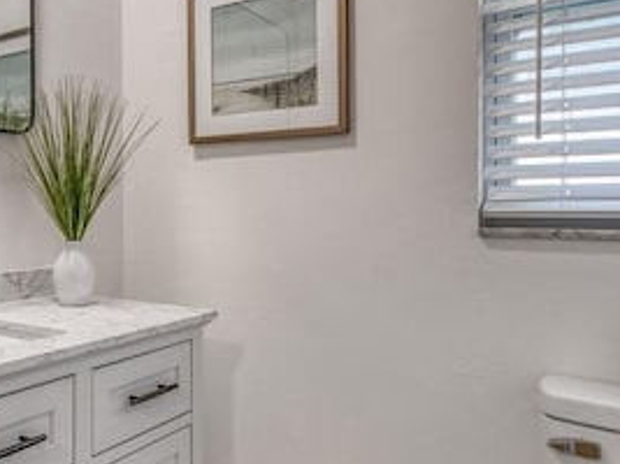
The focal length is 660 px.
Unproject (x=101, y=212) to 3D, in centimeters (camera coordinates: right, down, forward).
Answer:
(-63, -6, 192)

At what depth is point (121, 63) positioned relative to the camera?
6.53ft

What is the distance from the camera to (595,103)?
4.97ft

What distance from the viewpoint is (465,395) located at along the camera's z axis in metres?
1.64

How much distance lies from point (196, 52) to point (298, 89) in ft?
1.10

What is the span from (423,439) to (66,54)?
1369mm

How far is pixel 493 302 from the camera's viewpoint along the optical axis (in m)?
1.60

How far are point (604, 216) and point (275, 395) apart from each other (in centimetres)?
88

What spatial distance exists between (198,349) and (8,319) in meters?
0.45

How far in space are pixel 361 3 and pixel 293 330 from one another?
85 cm

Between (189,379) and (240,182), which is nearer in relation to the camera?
(189,379)

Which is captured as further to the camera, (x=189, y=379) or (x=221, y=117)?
(x=221, y=117)

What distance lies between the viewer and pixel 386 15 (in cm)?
165

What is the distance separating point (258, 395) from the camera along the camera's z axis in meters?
1.85

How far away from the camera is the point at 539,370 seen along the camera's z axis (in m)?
1.57

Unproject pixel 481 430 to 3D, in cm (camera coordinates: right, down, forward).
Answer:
(35, 44, 163)

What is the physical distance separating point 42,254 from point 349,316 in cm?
83

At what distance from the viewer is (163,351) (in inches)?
55.8

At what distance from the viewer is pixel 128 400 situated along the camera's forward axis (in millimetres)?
1301

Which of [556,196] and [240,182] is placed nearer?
[556,196]

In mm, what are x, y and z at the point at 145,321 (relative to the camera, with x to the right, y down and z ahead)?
(-356, 194, 1385)
